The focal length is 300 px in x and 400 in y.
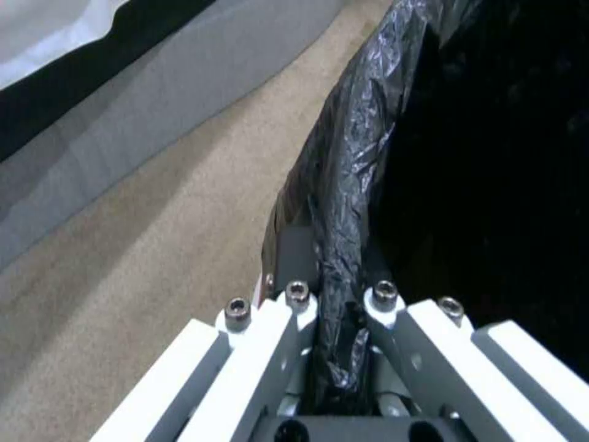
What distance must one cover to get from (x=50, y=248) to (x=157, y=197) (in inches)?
6.89

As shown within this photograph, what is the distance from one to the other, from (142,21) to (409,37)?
0.421m

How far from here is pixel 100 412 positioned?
39.7 cm

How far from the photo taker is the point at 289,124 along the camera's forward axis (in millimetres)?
705

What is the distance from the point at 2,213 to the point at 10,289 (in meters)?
0.099

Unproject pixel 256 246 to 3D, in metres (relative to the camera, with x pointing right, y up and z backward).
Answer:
(-0.070, -0.035, -0.547)

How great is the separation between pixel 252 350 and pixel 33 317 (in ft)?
1.717

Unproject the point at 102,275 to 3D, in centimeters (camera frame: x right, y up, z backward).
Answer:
(-31.0, -6.6, -47.9)

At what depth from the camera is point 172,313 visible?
47.1 cm

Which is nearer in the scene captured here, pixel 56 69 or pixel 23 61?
pixel 23 61

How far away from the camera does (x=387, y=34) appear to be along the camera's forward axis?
116 mm

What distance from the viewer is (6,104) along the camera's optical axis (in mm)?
295

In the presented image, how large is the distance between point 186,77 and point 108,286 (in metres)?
0.307

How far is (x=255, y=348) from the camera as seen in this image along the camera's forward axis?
75 mm

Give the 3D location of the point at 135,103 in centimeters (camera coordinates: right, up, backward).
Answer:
(-26.5, 14.8, -49.6)

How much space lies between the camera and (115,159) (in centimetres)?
52.1

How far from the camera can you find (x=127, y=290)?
474mm

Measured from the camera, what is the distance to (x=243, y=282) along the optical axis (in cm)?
51.2

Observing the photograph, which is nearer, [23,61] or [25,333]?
[23,61]

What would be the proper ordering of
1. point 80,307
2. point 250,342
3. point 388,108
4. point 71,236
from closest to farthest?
point 250,342
point 388,108
point 80,307
point 71,236

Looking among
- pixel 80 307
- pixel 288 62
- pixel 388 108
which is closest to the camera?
pixel 388 108

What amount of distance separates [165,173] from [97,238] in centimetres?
14.8
